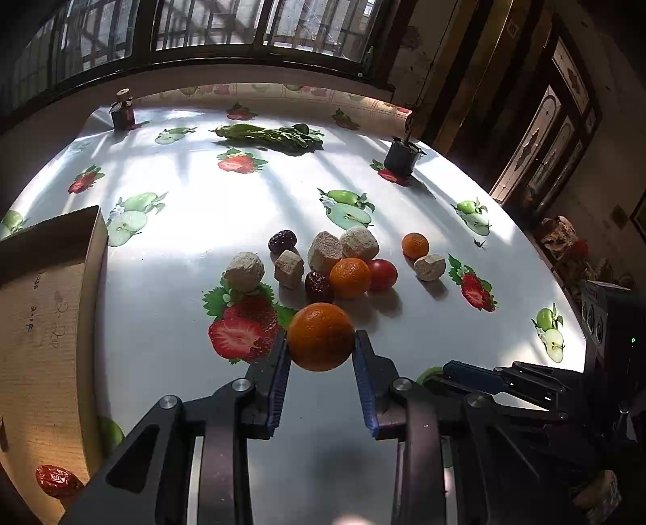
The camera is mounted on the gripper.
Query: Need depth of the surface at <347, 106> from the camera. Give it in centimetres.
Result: roughly 55 centimetres
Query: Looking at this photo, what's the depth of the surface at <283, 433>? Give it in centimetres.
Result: roughly 13 centimetres
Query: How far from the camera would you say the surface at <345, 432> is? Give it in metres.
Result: roughly 0.14 metres
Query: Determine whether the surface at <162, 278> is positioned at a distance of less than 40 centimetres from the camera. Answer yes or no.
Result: yes
